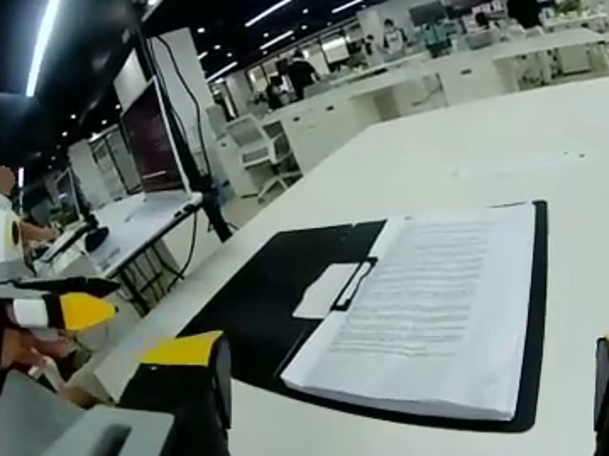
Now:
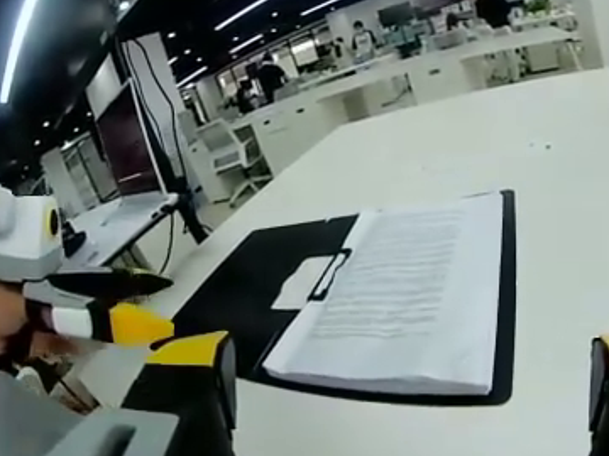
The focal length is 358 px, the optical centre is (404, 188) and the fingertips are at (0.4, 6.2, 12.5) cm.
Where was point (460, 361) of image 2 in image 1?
[484, 385]
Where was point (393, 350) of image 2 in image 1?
[415, 370]
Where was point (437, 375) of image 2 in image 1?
[459, 399]
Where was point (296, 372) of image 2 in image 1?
[315, 386]
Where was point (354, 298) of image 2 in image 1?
[378, 311]
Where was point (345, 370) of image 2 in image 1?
[366, 388]
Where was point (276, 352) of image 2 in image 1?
[295, 363]
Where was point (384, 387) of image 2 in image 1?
[405, 408]
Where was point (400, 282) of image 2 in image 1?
[426, 297]
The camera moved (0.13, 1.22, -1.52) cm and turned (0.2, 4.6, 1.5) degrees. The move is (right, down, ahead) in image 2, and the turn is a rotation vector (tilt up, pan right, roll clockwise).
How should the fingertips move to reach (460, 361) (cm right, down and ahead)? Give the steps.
Same point in image 1: (484, 385)
Lens distortion: too large to triangulate
Depth by eye ≈ 25.1 cm
Right of the camera ≈ 4.3 cm
Down from the camera ≈ 13.4 cm
From the fingertips = (right, down, depth) - fingertips = (4.3, 13.4, 25.1) - (0.4, 6.2, 12.5) = (3.9, 7.2, 12.6) cm
Between the fingers? no
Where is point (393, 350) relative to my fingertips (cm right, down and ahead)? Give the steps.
Same point in image 1: (415, 370)
Lens distortion: too large to triangulate
Depth by eye ≈ 28.2 cm
Right of the camera ≈ -1.0 cm
Down from the camera ≈ 13.8 cm
From the fingertips = (right, down, depth) - fingertips = (-1.0, 13.8, 28.2) - (0.4, 6.2, 12.5) = (-1.4, 7.6, 15.7) cm
Between the fingers? no
